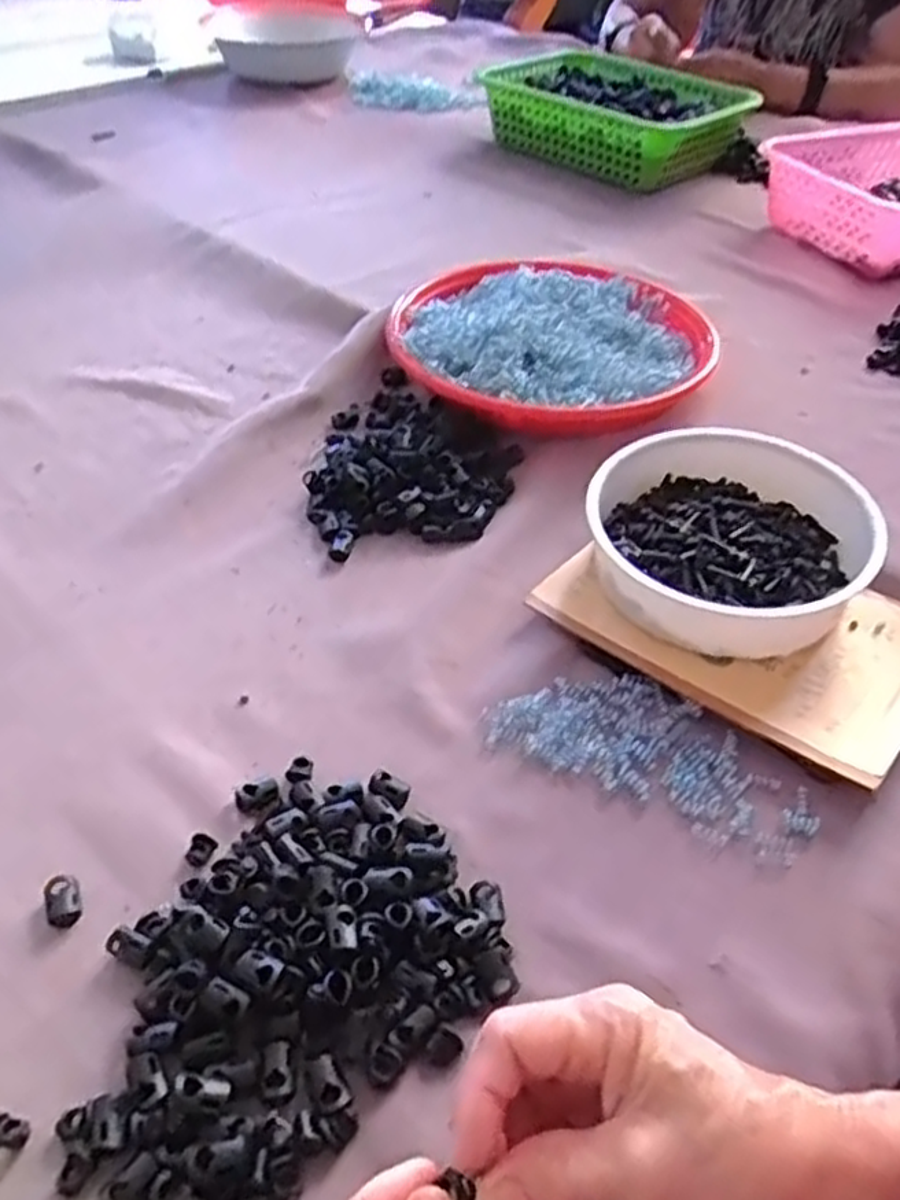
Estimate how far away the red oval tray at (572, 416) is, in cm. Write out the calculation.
Edge pixels: (384, 342), (719, 342)
Actual span ≈ 26.0 cm
Apparent span = 719 - 384 = 335 px
Focal length ≈ 890 px
Depth = focal length × actual span / apparent span = 890 × 26.0 / 335 = 69.1 cm
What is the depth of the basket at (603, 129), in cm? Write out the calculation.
Edge pixels: (477, 74), (735, 140)
Actual span ≈ 30.4 cm
Apparent span = √((735 - 477)² + (140 - 74)²) = 266 px
Depth = focal length × actual span / apparent span = 890 × 30.4 / 266 = 101.7 cm
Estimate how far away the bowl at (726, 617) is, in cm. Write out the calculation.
Edge pixels: (592, 542), (887, 542)
Actual span ≈ 17.0 cm
Apparent span = 887 - 592 = 295 px
Depth = focal length × actual span / apparent span = 890 × 17.0 / 295 = 51.3 cm
